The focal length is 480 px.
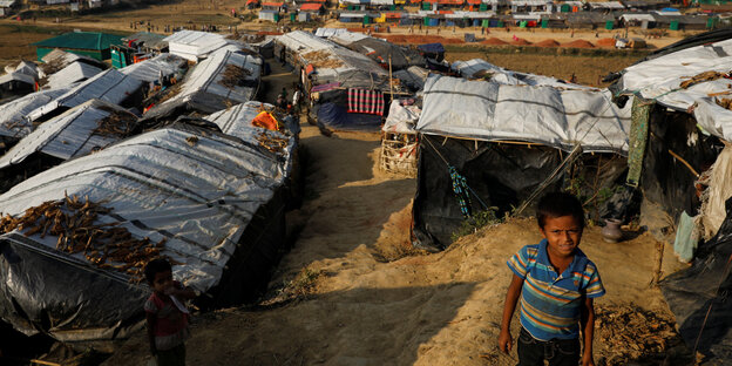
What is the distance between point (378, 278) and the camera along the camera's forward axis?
782cm

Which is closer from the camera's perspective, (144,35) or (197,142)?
(197,142)

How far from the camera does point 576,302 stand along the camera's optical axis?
337 centimetres

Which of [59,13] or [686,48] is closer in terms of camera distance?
[686,48]

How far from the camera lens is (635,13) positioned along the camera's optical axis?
60.1m

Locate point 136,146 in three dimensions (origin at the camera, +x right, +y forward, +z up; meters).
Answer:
(-4.49, 9.48, 0.72)

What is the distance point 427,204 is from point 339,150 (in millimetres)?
7856

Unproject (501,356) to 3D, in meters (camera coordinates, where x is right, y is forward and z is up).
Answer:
(1.40, 4.98, -1.78)

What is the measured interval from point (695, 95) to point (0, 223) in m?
9.65

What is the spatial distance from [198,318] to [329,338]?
1751 mm

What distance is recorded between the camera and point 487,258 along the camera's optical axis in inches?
297

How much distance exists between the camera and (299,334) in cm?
631

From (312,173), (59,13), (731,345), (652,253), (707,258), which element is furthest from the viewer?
(59,13)

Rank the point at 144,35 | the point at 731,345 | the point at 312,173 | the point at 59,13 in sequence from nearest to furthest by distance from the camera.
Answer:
the point at 731,345, the point at 312,173, the point at 144,35, the point at 59,13

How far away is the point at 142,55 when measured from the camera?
32812mm

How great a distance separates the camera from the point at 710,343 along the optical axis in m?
4.77

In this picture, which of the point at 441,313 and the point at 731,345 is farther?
the point at 441,313

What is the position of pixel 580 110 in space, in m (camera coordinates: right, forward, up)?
(4.29, 9.70, 1.45)

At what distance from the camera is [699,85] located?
707cm

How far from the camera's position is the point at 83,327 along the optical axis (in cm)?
575

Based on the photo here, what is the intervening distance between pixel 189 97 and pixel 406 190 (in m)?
9.10

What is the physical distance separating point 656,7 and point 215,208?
77.2 m

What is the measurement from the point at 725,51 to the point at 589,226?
4.23 meters
